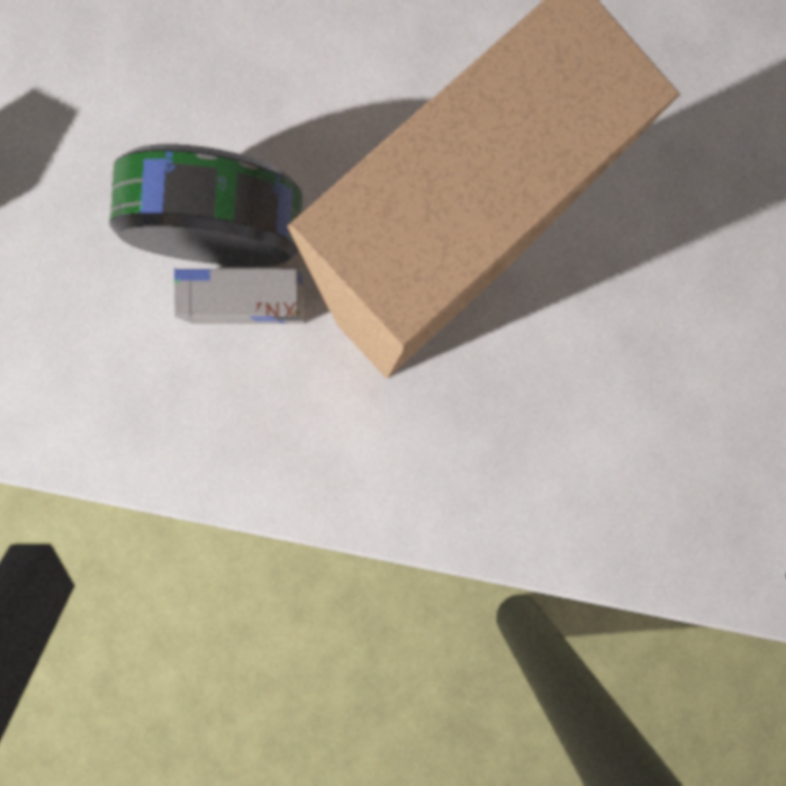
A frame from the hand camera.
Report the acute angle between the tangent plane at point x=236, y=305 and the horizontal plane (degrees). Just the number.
1

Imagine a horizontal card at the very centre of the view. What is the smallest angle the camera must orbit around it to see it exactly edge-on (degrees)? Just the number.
88

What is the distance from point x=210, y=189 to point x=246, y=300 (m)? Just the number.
0.063

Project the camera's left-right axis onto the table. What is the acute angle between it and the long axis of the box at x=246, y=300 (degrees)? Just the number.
1

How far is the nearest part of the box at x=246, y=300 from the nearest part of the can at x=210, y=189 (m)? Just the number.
0.004

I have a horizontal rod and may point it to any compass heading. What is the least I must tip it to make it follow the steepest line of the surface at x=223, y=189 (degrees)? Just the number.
21

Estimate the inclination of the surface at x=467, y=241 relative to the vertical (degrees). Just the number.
90

